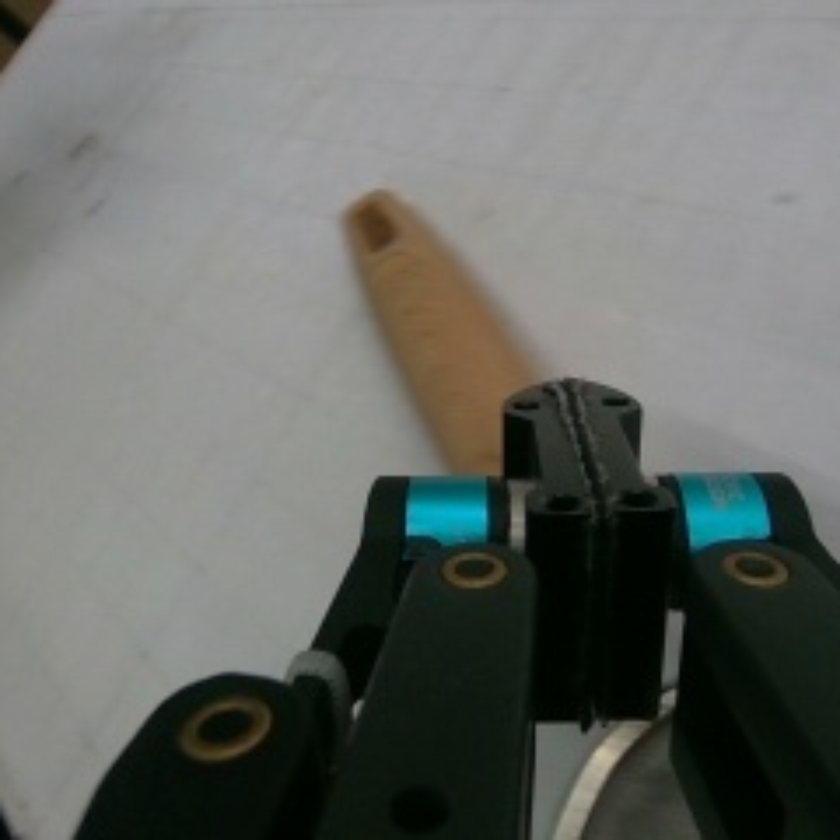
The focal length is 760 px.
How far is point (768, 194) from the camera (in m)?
0.143
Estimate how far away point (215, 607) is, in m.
0.174
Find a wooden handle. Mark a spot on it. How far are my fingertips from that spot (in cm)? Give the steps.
Where the fingertips would meet: pixel (546, 463), depth ~ 11.2 cm
Wooden handle: pixel (463, 362), depth ~ 15.3 cm
Forward = object depth - fingertip depth = 15.3 - 11.2 = 4.1 cm
Right of the fingertips ~ -1.3 cm
Down from the fingertips ~ -1.8 cm
Total distance = sqrt(forward**2 + right**2 + down**2) = sqrt(4.1**2 + (-1.3)**2 + (-1.8)**2) = 4.7 cm
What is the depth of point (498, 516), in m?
0.083
